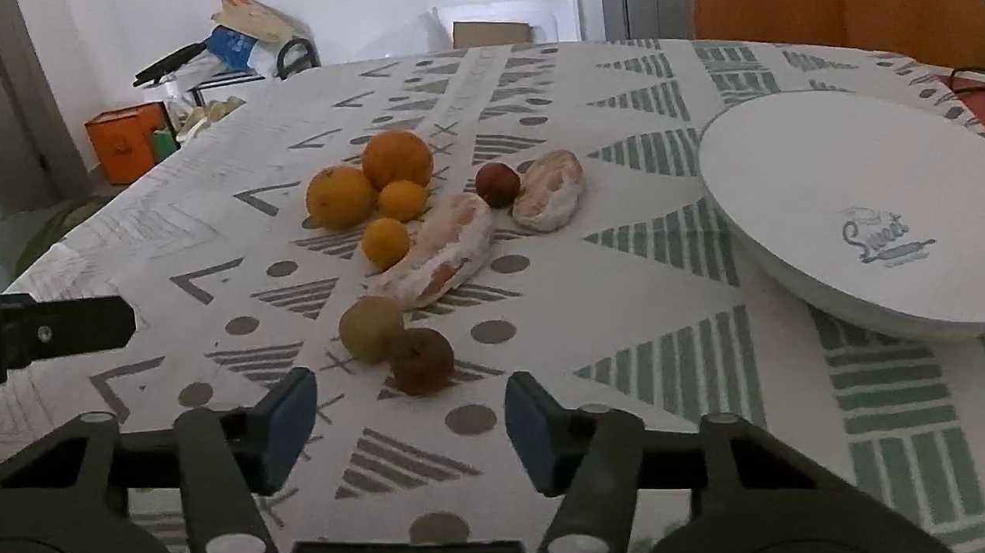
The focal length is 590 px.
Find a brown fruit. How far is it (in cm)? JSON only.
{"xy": [420, 358], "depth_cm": 21.5}
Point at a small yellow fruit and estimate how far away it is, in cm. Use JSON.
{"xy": [385, 242], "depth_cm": 29.1}
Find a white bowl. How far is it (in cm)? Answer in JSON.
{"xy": [880, 210], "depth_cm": 23.3}
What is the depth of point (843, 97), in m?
0.273
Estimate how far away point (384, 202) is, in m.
0.327
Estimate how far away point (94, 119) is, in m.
2.391
